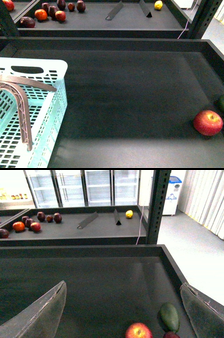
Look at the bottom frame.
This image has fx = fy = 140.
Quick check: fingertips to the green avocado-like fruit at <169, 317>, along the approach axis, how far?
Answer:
approximately 218 millimetres
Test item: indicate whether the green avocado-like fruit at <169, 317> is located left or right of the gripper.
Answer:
right
